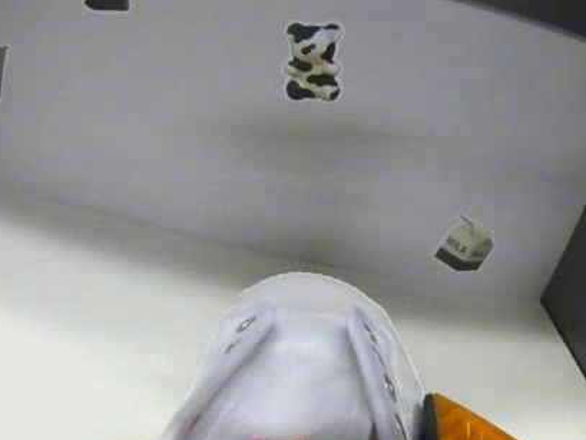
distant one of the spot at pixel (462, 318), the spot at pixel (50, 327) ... spot at pixel (462, 318)
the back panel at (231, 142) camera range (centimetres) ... 27.4
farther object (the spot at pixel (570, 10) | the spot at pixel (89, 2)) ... spot at pixel (89, 2)
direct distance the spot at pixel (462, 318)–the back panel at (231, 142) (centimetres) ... 19.5
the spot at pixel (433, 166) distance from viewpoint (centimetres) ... 26.3
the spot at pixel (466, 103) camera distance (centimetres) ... 24.0
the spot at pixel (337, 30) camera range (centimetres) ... 23.1
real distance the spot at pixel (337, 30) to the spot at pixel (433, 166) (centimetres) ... 10.8
